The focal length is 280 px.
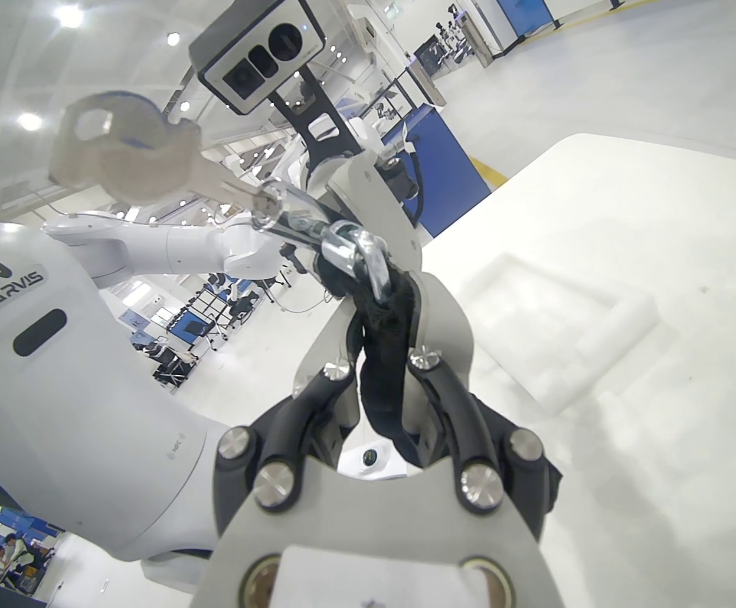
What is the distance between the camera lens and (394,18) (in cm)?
510.2

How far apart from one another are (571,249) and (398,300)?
0.451 metres

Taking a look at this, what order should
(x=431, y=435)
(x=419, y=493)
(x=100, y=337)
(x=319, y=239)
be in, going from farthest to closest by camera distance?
1. (x=100, y=337)
2. (x=319, y=239)
3. (x=431, y=435)
4. (x=419, y=493)

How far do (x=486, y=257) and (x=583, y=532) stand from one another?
44.6 centimetres

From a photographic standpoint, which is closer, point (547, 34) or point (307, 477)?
point (307, 477)

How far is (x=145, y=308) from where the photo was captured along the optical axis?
5.330 m

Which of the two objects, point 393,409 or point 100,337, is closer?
point 393,409

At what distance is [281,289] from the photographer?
480.6cm

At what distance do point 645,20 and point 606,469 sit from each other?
3.998 metres

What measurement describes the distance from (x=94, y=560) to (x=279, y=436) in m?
4.354

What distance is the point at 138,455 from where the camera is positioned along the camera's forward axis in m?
0.364

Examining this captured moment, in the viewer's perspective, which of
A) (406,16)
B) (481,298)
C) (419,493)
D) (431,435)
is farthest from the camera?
(406,16)

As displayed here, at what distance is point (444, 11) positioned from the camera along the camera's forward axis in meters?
4.776

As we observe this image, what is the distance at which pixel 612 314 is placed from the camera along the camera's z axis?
29.3 cm

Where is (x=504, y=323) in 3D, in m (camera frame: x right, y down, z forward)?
(0.208, 0.029, 0.424)

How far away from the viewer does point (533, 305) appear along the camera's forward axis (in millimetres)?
409

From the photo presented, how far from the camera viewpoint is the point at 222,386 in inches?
141.52

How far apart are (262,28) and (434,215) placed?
5.250 ft

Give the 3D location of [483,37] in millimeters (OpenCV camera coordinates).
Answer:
(2019, -4626, 4518)

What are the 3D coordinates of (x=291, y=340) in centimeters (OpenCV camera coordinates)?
(-79.4, 38.4, 300.7)

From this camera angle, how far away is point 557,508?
10.08 inches

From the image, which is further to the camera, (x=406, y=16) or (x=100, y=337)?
(x=406, y=16)

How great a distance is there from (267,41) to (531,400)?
0.403 metres
